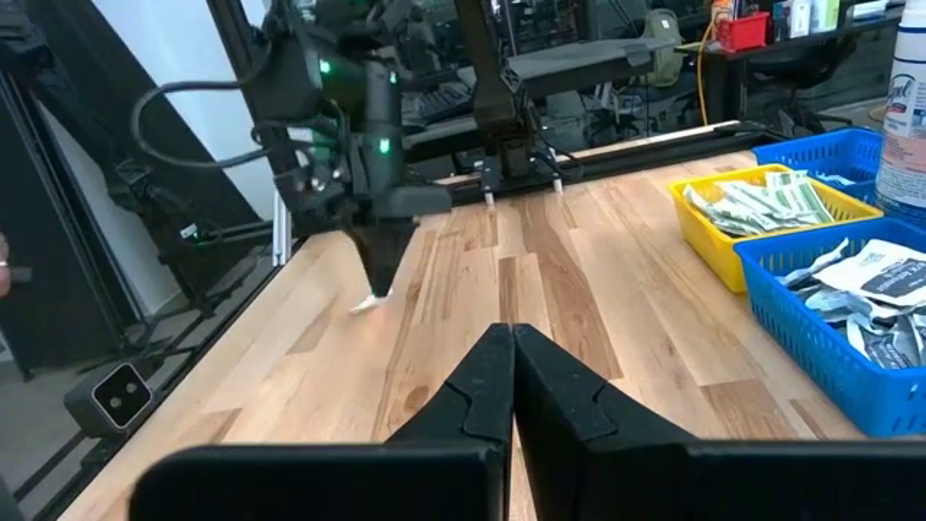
How far forward along the gripper's pointing direction does the blue bin near (878,395) sit relative to the gripper's fingertips? (in cm) No need to be exact.
Answer:
9 centimeters
Need to know: does aligning with the yellow bin near (712,243) require a leftward move of the jaws?
Answer:
no
How far do the fingertips need to slide left or right to match up with the blue bin near (878,395)? (in cm) No need to be exact.
Answer:
right by 19 centimeters
The yellow bin near (712,243) — depth? (in cm) No need to be exact.
Answer:
39 centimeters
